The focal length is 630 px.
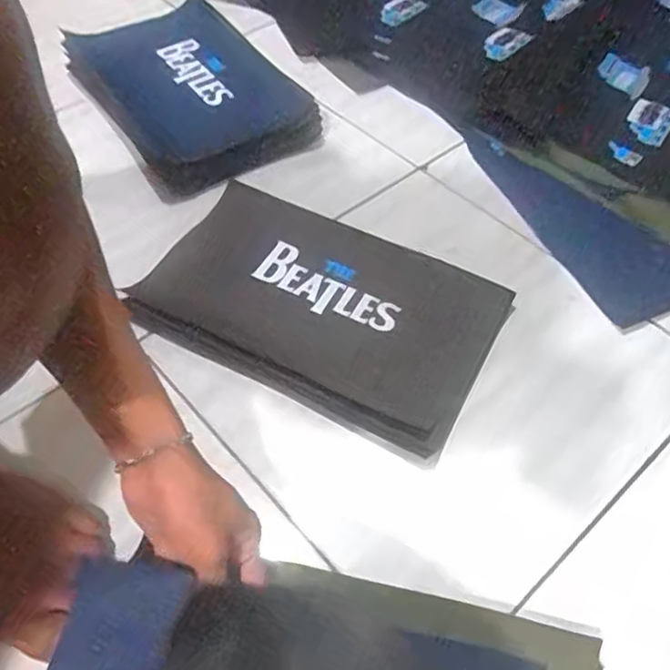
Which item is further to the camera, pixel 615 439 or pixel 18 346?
pixel 615 439

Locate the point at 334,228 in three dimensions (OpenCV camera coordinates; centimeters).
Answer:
(-0.1, -11.8, 69.7)

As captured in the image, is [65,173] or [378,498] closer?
[65,173]

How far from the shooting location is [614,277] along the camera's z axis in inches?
31.50

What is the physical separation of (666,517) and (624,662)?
0.12 meters

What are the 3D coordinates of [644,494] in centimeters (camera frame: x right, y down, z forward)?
(25.7, 13.3, 52.5)

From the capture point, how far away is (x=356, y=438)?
551mm

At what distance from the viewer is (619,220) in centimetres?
74.4

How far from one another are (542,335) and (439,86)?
602mm

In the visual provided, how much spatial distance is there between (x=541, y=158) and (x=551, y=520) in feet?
1.56

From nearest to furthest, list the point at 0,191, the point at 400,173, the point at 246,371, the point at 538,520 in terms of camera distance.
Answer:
the point at 0,191, the point at 538,520, the point at 246,371, the point at 400,173

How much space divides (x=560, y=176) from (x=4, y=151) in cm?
64.0

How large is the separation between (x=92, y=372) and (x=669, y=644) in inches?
17.88

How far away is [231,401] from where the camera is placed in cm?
57.0

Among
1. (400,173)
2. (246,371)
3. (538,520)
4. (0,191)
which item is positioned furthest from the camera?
(400,173)

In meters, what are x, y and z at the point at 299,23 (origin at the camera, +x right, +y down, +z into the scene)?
(-0.074, -0.662, 1.343)

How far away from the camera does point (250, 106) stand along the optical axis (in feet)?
2.70

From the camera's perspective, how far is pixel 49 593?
450 millimetres

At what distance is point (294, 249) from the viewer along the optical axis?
67.7 cm

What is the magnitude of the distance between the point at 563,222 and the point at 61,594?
707 mm

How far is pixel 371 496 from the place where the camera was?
0.52 metres

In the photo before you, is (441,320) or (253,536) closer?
(253,536)

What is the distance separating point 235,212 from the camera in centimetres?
71.5
